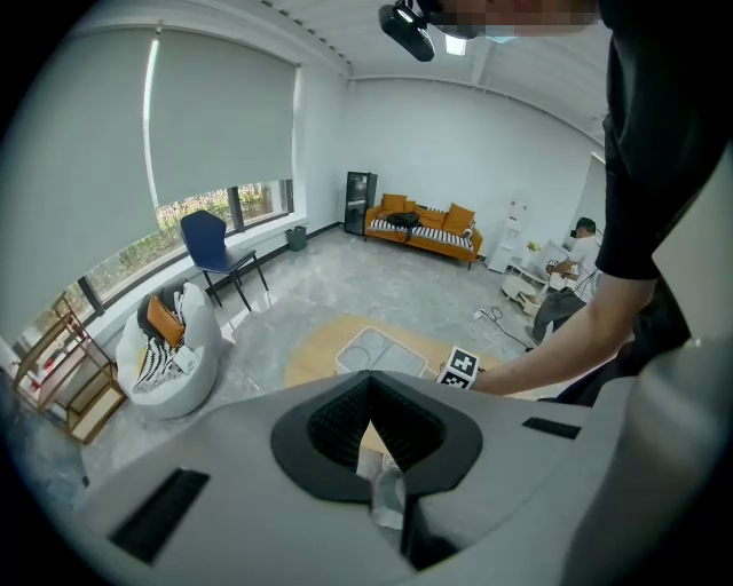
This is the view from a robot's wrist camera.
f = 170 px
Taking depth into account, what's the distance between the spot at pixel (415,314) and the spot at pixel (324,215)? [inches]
The distance is about 96.0 inches.

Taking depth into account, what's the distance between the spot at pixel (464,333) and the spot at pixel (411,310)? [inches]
The distance is about 21.3 inches.

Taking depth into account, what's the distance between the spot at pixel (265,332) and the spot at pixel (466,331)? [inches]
The distance is about 69.9 inches.

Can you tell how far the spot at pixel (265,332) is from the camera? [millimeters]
I'd estimate 1252 millimeters.

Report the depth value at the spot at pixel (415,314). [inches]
I'd estimate 62.8 inches.

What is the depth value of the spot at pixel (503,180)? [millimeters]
About 2075 millimeters from the camera.

